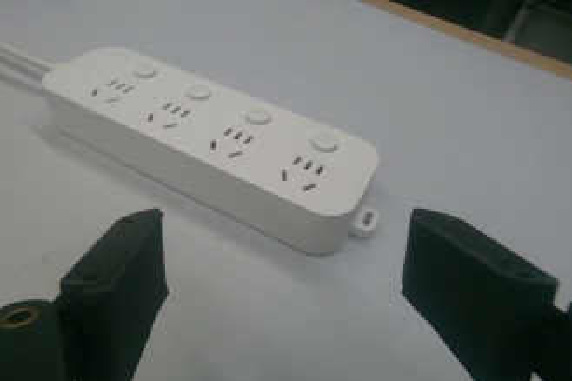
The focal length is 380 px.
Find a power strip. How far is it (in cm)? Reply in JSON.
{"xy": [280, 169], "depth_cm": 18.9}
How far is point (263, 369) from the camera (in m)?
0.155
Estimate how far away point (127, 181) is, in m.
0.219
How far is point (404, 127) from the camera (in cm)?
28.1
